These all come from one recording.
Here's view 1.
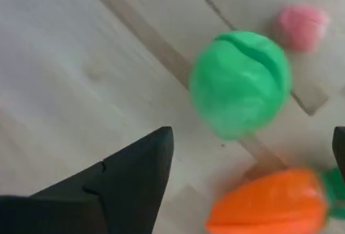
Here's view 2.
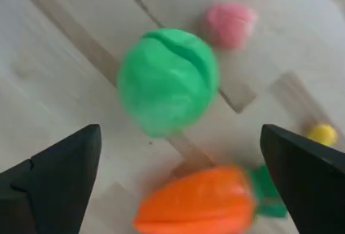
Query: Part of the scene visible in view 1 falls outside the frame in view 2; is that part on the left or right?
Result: left
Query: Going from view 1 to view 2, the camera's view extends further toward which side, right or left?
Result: right
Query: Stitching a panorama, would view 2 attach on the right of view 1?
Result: yes
